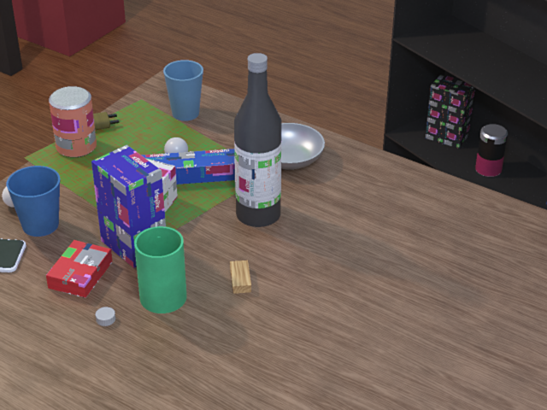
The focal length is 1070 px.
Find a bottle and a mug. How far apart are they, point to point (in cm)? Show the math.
Bottle: pixel (257, 150), depth ≈ 169.5 cm
Mug: pixel (161, 271), depth ≈ 157.4 cm
Gap across the image ≈ 23.0 cm
Depth gap = 169.5 − 157.4 = 12.1 cm
Straight-line distance = √(gap across the image² + depth gap²) = √(23.0² + 12.1²) = 26.0 cm
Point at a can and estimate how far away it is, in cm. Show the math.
Pixel: (73, 121)
Edge pixels: (68, 87), (78, 157)
Size in the image = √((78 − 68)² + (157 − 87)²) = 71 px
Physical size ≈ 12.5 cm
Distance = focal length × physical size ÷ size in the image = 1070 × 12.5 ÷ 71 = 188.4 cm
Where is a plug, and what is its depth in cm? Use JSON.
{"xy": [103, 120], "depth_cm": 200.7}
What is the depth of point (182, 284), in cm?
161.6
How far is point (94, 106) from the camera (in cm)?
351.1
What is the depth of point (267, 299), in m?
1.65
